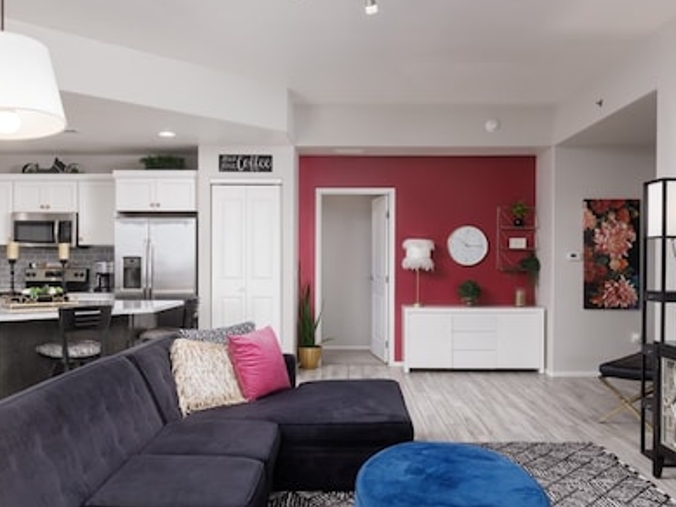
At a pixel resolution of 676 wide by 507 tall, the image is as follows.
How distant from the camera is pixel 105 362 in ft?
7.92

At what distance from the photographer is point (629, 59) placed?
13.6 ft

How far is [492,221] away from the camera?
6.30 metres

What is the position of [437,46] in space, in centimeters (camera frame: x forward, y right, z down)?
(409, 76, -158)

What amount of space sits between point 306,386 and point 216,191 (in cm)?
302

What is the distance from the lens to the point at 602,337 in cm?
571

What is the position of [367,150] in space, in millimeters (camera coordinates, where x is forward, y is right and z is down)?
(6005, 334, -1156)

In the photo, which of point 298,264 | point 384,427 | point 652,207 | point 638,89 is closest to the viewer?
point 384,427

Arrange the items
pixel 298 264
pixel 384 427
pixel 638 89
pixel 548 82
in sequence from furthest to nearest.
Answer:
pixel 298 264 > pixel 548 82 > pixel 638 89 > pixel 384 427

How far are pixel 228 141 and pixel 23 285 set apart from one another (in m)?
3.22

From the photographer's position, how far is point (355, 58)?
434cm

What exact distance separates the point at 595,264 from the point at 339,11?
12.9 feet

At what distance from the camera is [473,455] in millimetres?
2159

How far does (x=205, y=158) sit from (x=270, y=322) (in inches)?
74.7

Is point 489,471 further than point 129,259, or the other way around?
point 129,259

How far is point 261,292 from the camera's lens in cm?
571

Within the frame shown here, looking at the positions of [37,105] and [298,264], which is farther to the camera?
[298,264]

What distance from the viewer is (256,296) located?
571cm

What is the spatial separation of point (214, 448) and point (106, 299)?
154 inches

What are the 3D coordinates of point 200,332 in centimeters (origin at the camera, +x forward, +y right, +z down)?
(337, -87, 50)

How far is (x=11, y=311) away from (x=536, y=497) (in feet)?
12.8

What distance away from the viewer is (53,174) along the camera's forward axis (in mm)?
6233
